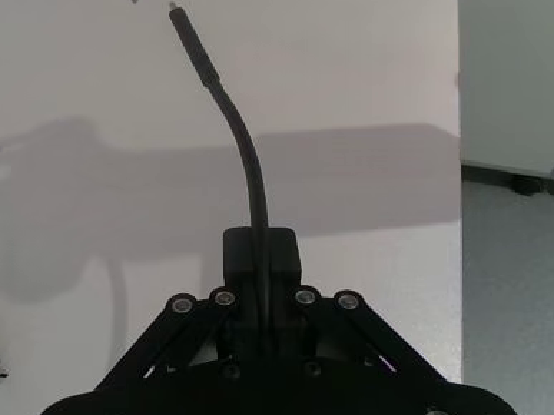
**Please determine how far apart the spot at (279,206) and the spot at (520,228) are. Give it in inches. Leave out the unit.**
45.0

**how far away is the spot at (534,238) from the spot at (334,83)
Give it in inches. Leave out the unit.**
43.2

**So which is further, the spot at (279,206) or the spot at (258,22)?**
spot at (258,22)

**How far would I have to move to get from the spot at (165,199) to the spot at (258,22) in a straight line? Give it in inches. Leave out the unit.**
5.7

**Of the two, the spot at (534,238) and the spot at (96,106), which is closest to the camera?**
spot at (96,106)

